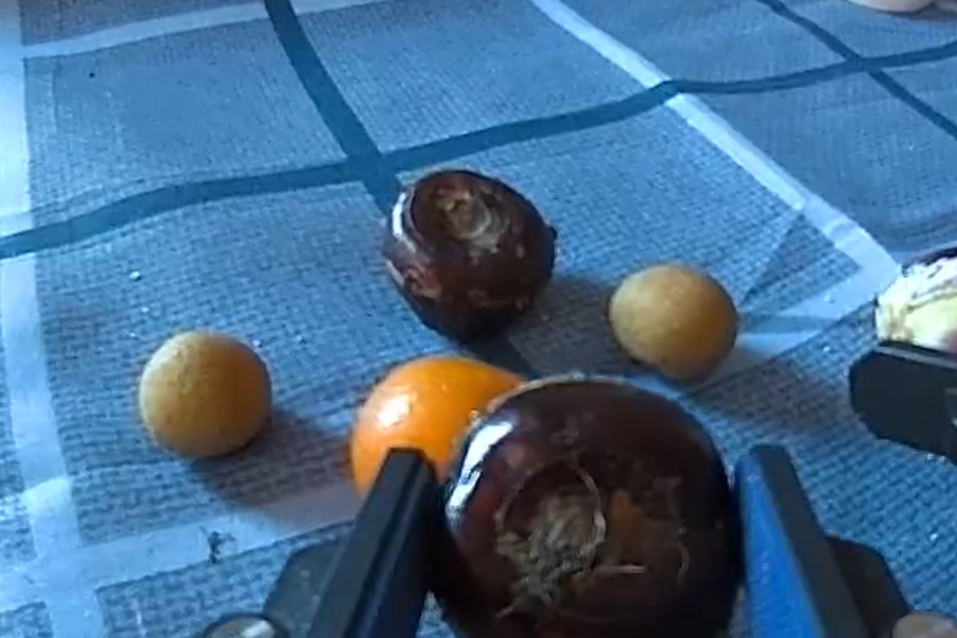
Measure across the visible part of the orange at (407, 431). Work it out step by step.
Physical size ~ 3.1 cm
Opposite edges: (356, 487), (475, 359)
Size in the image = sqrt((475 - 356)**2 + (487 - 359)**2) = 175 px
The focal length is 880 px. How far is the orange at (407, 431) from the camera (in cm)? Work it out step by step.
Depth = focal length * physical size / size in the image = 880 * 3.1 / 175 = 15.6 cm
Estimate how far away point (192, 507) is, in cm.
15.6
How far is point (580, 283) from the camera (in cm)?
22.2
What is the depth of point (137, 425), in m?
0.17
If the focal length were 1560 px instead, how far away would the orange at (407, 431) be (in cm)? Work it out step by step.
Depth = focal length * physical size / size in the image = 1560 * 3.1 / 175 = 27.6 cm
